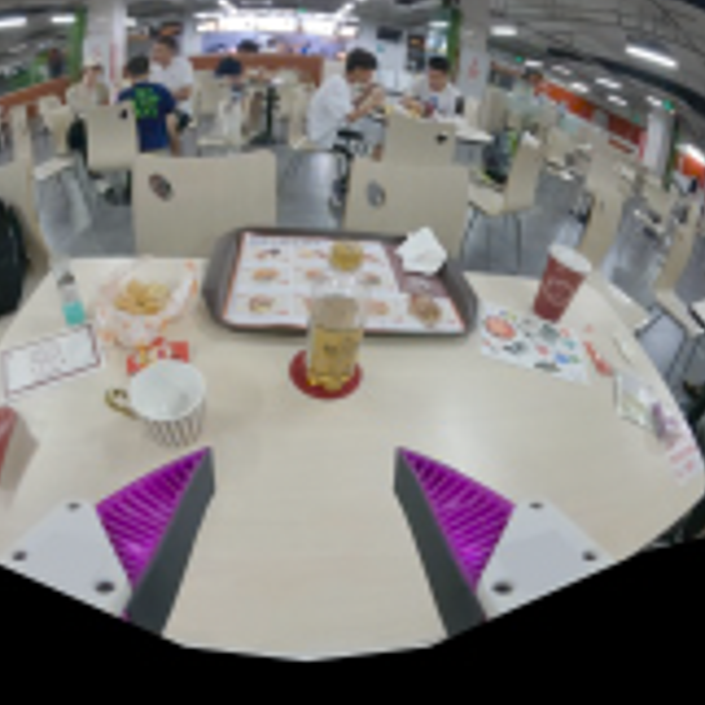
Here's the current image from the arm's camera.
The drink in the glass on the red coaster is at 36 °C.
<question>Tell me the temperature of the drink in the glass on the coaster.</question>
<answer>The drink in the glass is at 36 °C.</answer>
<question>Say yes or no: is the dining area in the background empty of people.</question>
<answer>No, several people are there.</answer>
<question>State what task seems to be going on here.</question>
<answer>A two-jawed gripper seems to be handling or about to handle items on a restaurant table, perhaps the glass on the red coaster.</answer>
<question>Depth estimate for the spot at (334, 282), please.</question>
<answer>Approximately 36.2 centimetres.</answer>
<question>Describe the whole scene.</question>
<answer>A gripper with purple ribbed inner surfaces reaches over a pale table in a busy dining area. On the table are a tray with a printed liner, a glass on a red coaster, a striped mug, a basket of food, a dark red cup and several printed papers. Behind it are pale chairs and people seated at other tables.</answer>
